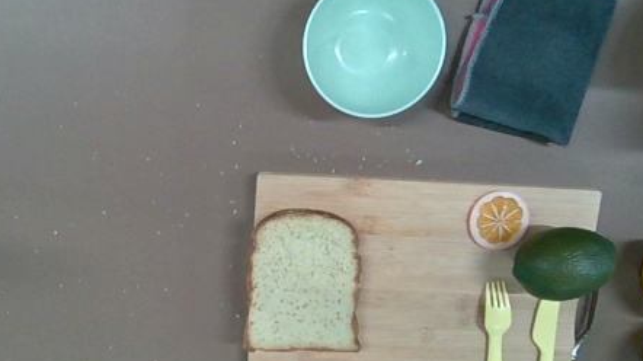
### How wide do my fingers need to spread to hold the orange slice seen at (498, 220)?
0.057 m

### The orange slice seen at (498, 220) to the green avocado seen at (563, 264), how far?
0.070 m

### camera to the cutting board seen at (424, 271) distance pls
0.550 m

